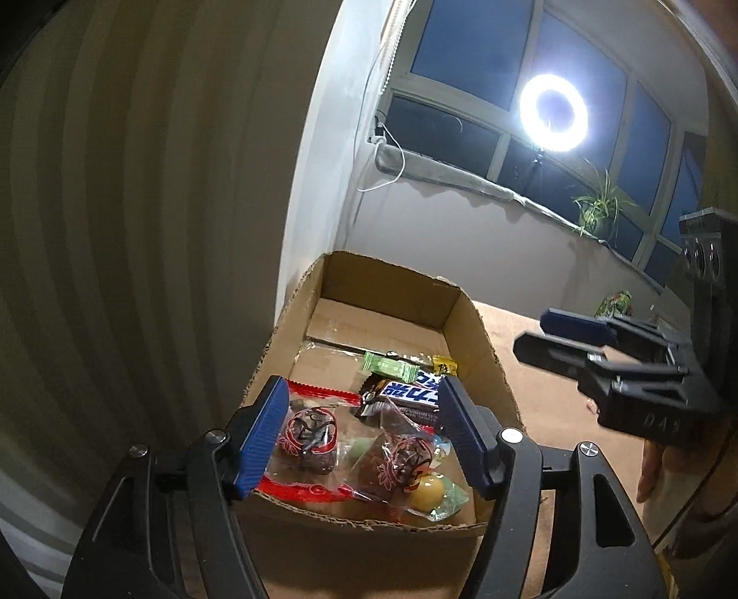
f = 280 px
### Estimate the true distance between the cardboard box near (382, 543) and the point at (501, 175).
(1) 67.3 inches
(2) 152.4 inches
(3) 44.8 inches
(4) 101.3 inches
(1) 67.3 inches

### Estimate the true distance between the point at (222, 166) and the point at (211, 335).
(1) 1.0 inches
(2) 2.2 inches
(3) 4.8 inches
(3) 4.8 inches

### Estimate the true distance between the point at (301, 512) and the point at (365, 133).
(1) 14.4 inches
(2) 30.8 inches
(2) 30.8 inches

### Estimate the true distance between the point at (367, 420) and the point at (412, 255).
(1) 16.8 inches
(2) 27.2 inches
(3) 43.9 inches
(2) 27.2 inches

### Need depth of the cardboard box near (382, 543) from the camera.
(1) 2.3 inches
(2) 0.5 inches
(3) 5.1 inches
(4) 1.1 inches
(3) 5.1 inches

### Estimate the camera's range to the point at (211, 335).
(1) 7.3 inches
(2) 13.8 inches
(1) 7.3 inches

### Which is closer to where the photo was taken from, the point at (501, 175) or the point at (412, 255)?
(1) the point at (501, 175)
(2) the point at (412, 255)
(2) the point at (412, 255)

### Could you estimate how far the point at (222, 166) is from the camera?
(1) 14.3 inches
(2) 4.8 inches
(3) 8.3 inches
(2) 4.8 inches

